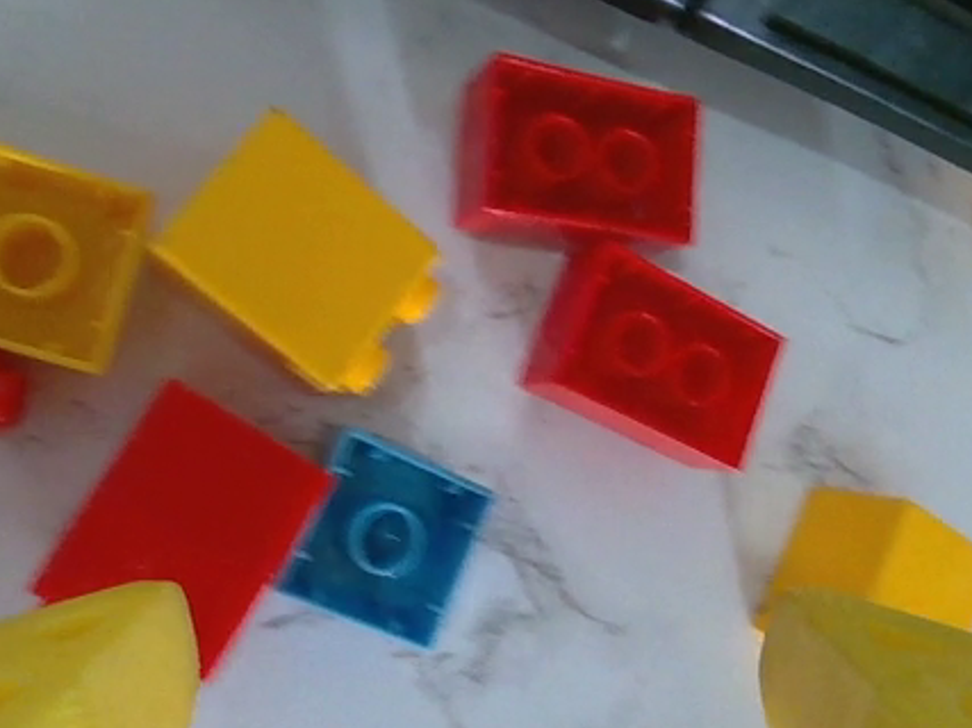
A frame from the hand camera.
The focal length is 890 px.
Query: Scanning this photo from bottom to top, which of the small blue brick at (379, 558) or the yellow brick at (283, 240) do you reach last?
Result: the yellow brick
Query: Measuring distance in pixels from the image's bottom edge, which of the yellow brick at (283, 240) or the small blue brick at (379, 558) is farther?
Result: the yellow brick
